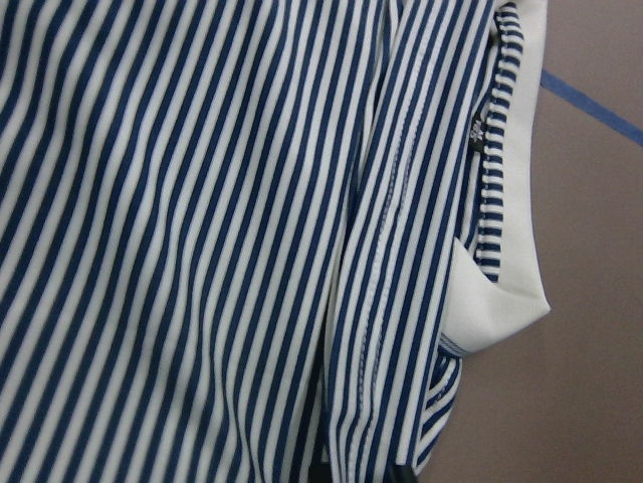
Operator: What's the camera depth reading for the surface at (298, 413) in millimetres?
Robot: 159
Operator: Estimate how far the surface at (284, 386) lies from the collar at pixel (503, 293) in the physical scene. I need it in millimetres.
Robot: 95
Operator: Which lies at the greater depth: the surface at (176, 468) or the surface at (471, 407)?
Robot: surface at (471, 407)
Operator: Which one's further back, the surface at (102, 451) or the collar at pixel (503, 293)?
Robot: collar at pixel (503, 293)
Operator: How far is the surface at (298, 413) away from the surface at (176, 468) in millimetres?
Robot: 42
